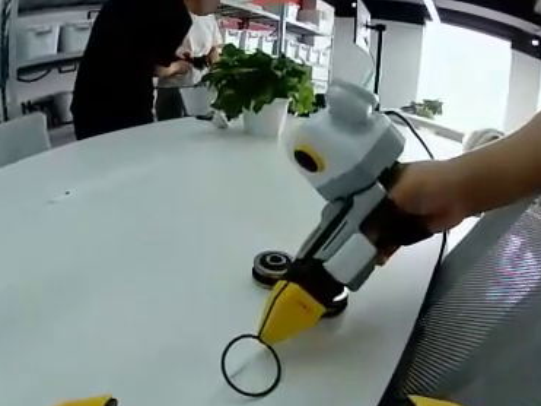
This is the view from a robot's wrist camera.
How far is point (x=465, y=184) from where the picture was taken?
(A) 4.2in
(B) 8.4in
B
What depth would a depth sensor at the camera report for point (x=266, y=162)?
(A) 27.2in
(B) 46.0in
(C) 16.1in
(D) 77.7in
A
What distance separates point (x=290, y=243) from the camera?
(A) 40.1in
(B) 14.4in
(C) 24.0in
B
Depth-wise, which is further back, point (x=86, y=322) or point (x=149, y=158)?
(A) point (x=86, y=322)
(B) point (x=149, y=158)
B
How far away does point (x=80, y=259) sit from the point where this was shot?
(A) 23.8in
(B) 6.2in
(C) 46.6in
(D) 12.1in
D
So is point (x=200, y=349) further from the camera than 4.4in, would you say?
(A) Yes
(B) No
A
